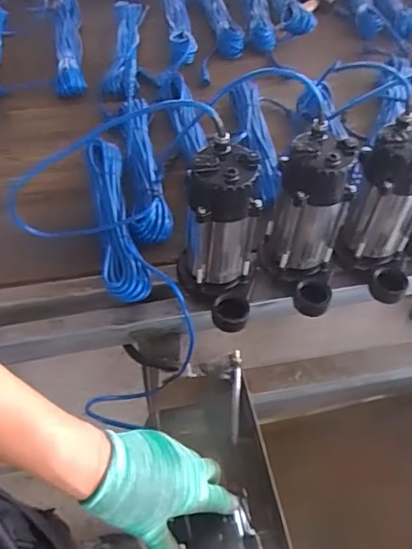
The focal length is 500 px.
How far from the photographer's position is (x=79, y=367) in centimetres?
154.2

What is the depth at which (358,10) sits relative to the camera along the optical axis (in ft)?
4.11

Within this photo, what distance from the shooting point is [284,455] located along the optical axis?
795 mm

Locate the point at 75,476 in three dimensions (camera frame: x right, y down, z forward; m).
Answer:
(-0.111, 0.172, 0.419)

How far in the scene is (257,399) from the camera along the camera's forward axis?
0.70m

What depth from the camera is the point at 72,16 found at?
118.4cm

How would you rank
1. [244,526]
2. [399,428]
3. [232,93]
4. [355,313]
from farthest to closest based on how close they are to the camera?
1. [355,313]
2. [232,93]
3. [399,428]
4. [244,526]

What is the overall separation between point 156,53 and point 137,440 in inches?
37.81

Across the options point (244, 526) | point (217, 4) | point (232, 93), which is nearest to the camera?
point (244, 526)

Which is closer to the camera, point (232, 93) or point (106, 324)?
point (106, 324)

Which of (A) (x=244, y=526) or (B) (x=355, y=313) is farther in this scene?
(B) (x=355, y=313)

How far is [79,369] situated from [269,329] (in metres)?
0.63

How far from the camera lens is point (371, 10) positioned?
4.057 ft

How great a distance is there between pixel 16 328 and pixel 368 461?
1.895 feet

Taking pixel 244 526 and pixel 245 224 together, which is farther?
pixel 245 224

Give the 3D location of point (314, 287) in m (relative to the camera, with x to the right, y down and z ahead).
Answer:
(0.165, 0.020, 0.762)

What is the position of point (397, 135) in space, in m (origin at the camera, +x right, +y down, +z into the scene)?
(0.256, -0.185, 0.674)

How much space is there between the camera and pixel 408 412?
789mm

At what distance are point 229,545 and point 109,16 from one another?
3.767 feet

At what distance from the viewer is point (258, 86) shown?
1092 mm

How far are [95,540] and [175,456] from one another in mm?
921

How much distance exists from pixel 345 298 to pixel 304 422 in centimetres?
21.2

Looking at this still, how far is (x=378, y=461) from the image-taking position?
0.78 meters
